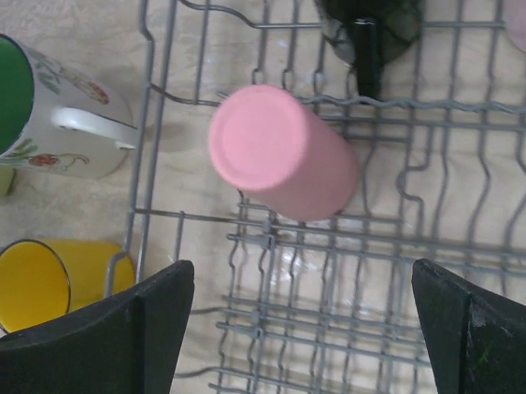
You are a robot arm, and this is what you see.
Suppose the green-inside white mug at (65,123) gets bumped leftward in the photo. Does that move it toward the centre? No
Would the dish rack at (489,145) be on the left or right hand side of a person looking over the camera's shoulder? Right
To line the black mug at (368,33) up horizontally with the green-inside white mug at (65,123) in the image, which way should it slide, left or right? Left
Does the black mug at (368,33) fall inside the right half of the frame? Yes
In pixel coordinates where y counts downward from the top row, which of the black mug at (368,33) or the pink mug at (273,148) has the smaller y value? The black mug
